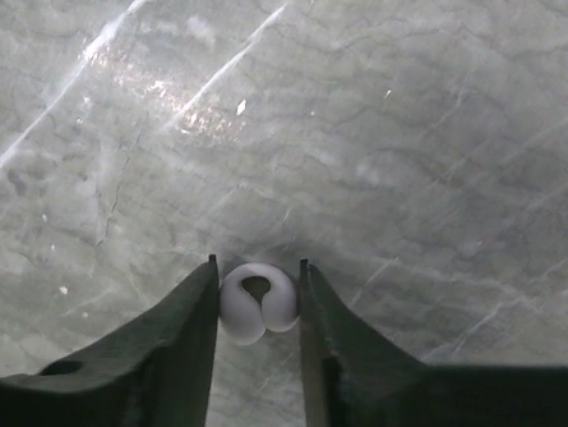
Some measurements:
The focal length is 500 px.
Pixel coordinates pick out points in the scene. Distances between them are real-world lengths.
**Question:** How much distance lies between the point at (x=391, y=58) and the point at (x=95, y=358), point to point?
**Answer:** Roughly 0.099 m.

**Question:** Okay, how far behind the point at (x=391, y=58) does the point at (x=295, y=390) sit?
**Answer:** Roughly 0.037 m.

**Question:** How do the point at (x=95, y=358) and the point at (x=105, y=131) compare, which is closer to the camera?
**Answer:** The point at (x=95, y=358).

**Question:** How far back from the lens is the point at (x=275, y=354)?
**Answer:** Roughly 0.163 m.

